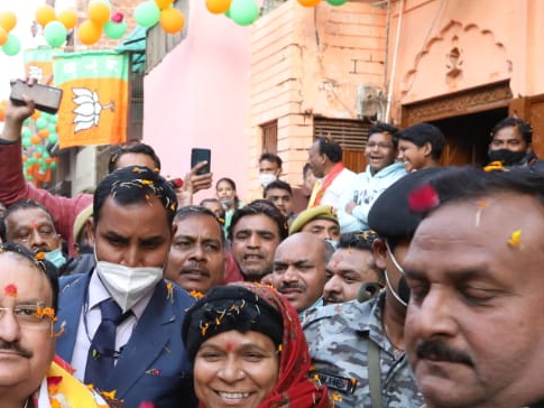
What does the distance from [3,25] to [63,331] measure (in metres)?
12.0

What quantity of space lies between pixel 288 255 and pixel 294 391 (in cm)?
170

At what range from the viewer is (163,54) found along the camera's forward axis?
55.8 feet

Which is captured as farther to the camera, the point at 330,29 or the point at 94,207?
the point at 330,29

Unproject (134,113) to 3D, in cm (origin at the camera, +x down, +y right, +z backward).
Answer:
(-245, -375, -2131)

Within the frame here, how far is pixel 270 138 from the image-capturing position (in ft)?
34.5

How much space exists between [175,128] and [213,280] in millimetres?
10978

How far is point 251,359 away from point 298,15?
26.3 ft

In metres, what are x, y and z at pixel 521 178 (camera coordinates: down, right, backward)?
(-0.04, 0.39, -1.40)

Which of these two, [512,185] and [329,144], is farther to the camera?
[329,144]

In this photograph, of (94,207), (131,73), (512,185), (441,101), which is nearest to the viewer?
(512,185)

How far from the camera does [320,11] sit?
9.70 meters

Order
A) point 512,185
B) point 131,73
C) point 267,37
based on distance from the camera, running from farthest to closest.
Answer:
point 131,73 → point 267,37 → point 512,185

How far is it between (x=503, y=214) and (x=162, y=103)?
1495 cm

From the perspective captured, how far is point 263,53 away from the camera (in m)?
10.6

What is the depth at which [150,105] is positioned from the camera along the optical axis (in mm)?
17027

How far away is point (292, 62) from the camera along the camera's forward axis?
964 cm

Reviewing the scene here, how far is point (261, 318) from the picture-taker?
213 centimetres

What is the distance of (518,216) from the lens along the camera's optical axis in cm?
134

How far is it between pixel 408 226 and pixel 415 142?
3935 mm

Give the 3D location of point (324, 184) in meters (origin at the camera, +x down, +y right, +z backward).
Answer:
(-0.16, 0.42, -7.11)

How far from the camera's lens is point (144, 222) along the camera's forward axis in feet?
9.25

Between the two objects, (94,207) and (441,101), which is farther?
(441,101)
